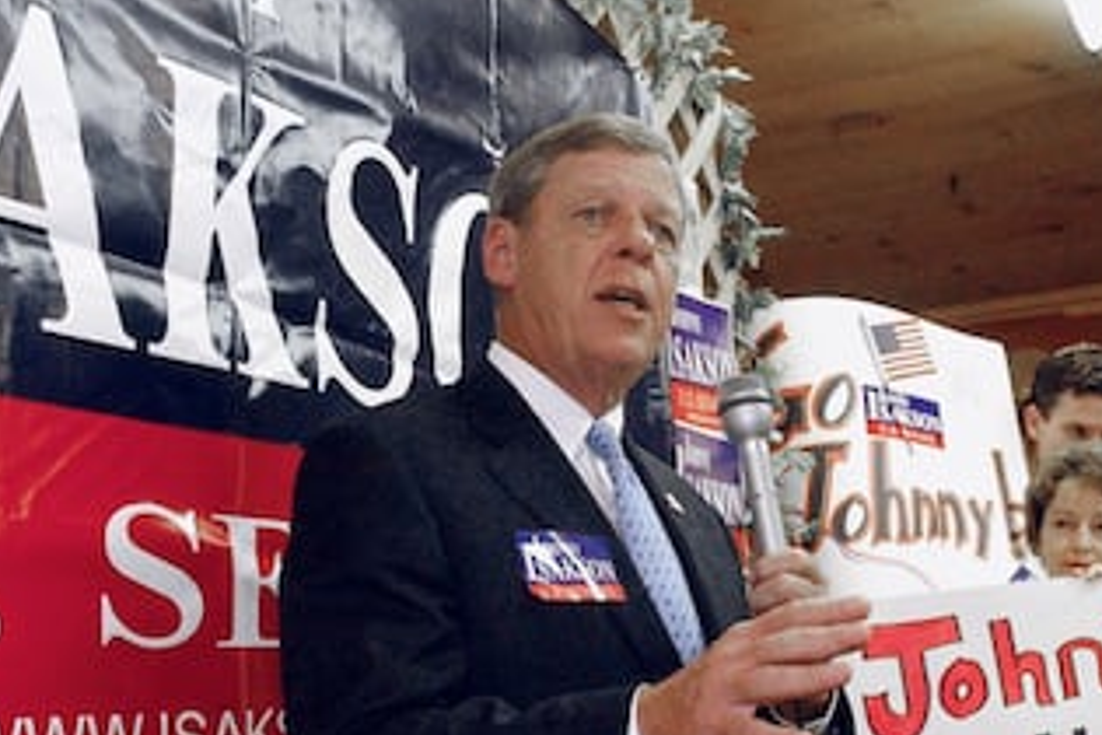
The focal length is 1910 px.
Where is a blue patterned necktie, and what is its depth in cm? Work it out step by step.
Pixel: (648, 544)
Opposite edges: (599, 421), (694, 656)
Size in the image = √((694 - 599)² + (656 - 421)²) = 253 px
Physical size ≈ 21.7 cm
Distance from the camera = focal length × physical size / size in the image = 1910 × 21.7 / 253 = 163.8 cm
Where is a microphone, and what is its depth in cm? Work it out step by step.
Pixel: (753, 456)
Opposite edges: (739, 376), (771, 551)
Size in the image = √((771 - 739)² + (551 - 376)²) = 178 px
Physical size ≈ 14.7 cm
Distance from the camera = focal length × physical size / size in the image = 1910 × 14.7 / 178 = 157.7 cm
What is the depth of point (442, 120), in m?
2.278
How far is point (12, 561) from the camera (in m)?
1.662
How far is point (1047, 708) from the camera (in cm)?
220.3
